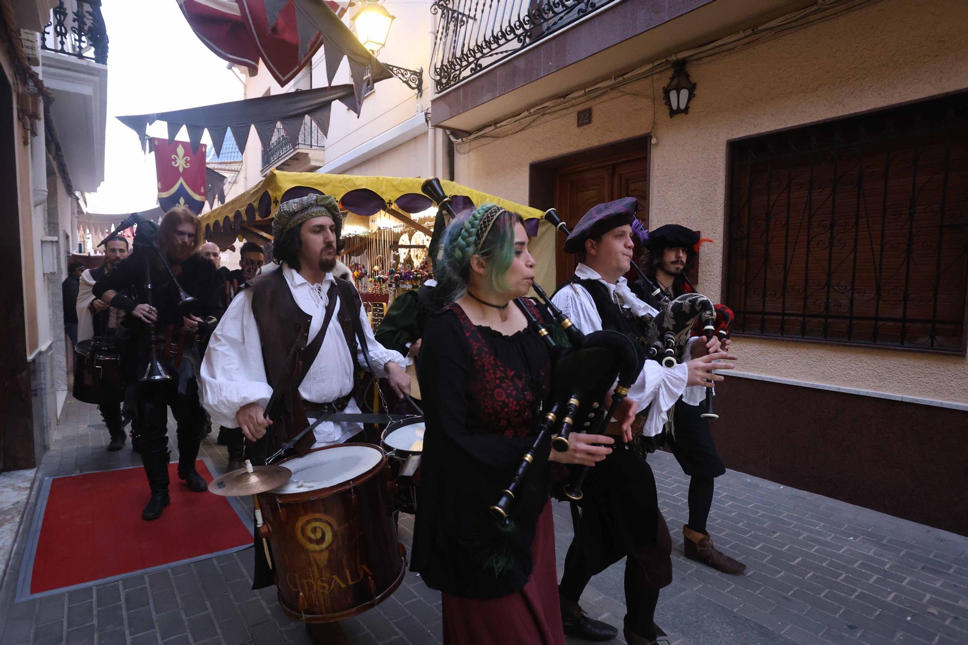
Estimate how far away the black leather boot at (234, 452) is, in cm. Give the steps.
Edges: (224, 427), (230, 471)
True span ≈ 40.1 cm
Span in the image = √((230 - 224)² + (471 - 427)²) = 44 px
Focal length ≈ 550 px
Depth = focal length · true span / span in the image = 550 · 40.1 / 44 = 501.2 cm
